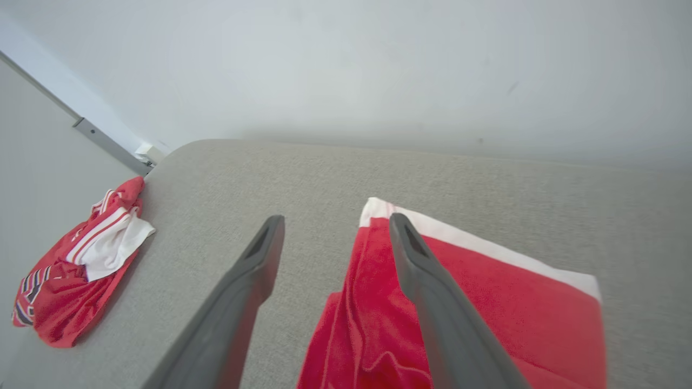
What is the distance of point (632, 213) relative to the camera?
191mm

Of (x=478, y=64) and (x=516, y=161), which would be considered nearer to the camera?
(x=516, y=161)

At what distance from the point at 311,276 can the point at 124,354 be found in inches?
8.77

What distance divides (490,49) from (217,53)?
1.469ft

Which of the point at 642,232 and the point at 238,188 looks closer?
the point at 642,232

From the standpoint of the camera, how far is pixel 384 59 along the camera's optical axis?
358 millimetres

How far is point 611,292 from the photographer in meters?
0.17

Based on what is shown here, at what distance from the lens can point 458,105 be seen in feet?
1.20

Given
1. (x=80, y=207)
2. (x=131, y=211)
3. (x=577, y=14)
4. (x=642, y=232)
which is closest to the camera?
(x=642, y=232)

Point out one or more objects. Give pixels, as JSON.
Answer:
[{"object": "shorts", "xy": [486, 302]}]

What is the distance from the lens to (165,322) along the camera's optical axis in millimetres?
267

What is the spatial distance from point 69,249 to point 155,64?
0.45m

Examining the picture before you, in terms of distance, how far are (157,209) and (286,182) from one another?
223 mm

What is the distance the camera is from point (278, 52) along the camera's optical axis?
1.367ft

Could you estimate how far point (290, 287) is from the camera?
239mm

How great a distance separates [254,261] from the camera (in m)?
0.08

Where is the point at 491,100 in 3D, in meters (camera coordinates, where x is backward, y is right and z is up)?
(-0.343, 0.188, 0.149)

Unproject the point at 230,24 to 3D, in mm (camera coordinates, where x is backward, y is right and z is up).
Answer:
(-409, -187, 301)
